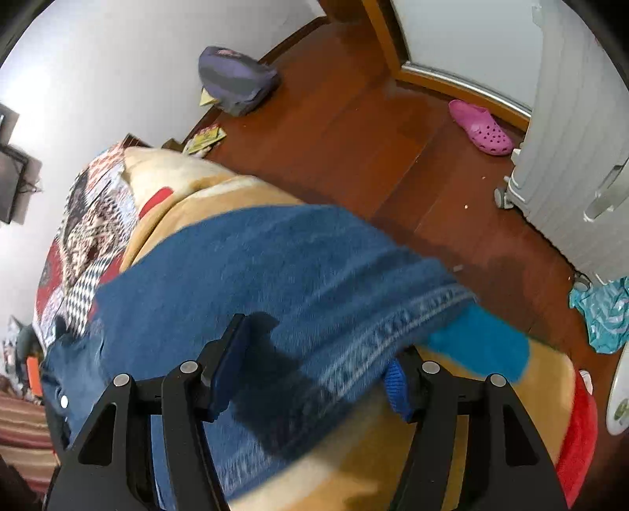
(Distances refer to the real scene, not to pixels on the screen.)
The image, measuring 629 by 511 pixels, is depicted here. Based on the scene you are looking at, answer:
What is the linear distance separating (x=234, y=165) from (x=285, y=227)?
993 mm

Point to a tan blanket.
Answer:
[372, 452]

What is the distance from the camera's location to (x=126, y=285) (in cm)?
15.5

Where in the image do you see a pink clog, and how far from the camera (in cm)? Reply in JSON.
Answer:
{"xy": [482, 128], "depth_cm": 47.7}

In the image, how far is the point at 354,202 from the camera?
0.684 metres

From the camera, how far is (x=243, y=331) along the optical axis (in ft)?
0.324

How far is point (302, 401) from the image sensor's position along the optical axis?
84 millimetres

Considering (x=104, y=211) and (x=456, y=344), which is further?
(x=104, y=211)

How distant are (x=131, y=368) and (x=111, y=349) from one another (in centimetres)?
3.8

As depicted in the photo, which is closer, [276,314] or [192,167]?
[276,314]

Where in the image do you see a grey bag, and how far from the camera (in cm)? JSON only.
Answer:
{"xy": [236, 81], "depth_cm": 92.7}

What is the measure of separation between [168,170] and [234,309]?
36.8 cm

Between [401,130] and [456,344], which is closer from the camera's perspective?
[456,344]

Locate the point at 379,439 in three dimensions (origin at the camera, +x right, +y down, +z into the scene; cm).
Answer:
(3.0, 7.3, 7.5)

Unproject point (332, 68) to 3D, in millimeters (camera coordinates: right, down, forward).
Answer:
(127, -937, 906)

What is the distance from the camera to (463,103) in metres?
0.517

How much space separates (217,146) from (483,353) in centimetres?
132.5

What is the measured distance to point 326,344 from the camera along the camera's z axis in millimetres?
94

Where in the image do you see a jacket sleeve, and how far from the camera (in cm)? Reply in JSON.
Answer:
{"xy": [275, 283], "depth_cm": 11.8}

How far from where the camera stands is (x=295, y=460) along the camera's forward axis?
0.244 feet

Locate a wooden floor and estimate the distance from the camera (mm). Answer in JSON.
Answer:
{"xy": [374, 130], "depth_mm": 710}

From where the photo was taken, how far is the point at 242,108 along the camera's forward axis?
3.326 ft
